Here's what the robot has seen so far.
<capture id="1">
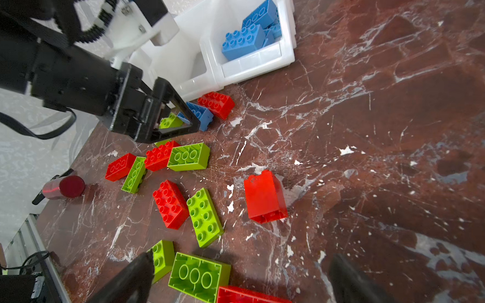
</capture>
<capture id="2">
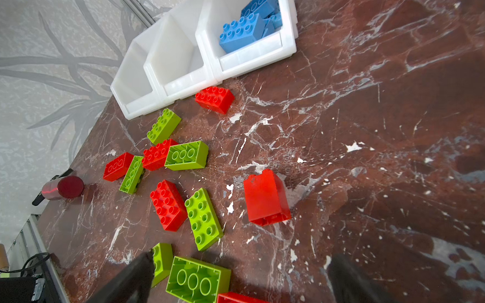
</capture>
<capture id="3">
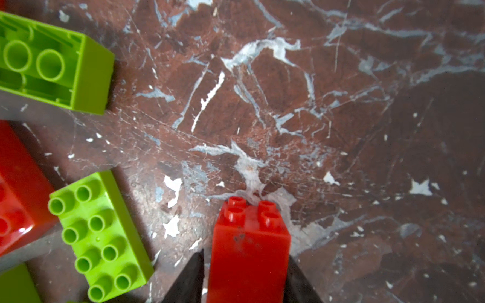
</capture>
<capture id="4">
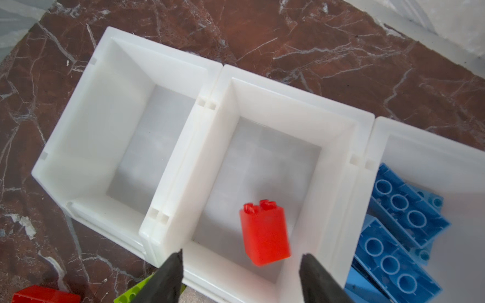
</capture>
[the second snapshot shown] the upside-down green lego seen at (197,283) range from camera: 17.5 centimeters
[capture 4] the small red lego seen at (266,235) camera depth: 15.1 centimeters
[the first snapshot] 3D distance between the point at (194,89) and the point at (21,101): 56.8 centimeters
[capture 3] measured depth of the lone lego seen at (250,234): 7.5 centimeters
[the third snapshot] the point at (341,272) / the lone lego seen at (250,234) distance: 7.1 centimeters
